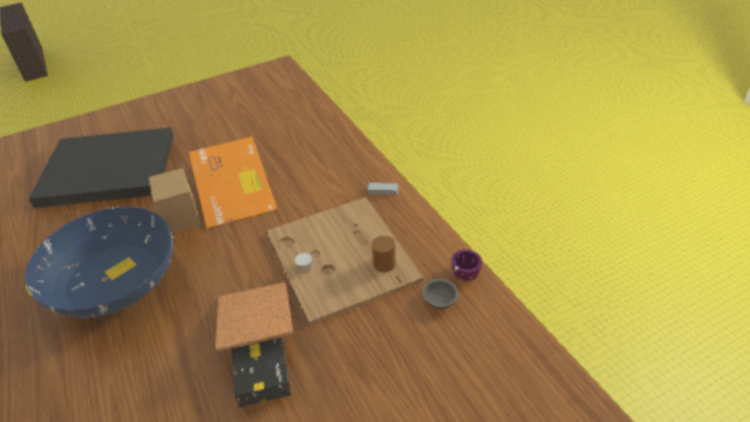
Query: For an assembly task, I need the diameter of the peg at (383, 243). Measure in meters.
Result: 0.04 m
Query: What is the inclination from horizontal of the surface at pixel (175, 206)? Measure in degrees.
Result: 90 deg
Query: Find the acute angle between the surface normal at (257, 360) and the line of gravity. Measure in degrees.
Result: 0 deg
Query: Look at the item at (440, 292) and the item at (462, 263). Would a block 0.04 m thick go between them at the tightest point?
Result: No
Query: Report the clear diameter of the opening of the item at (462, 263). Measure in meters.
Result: 0.04 m
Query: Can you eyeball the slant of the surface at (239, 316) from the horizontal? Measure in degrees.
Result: 18 deg
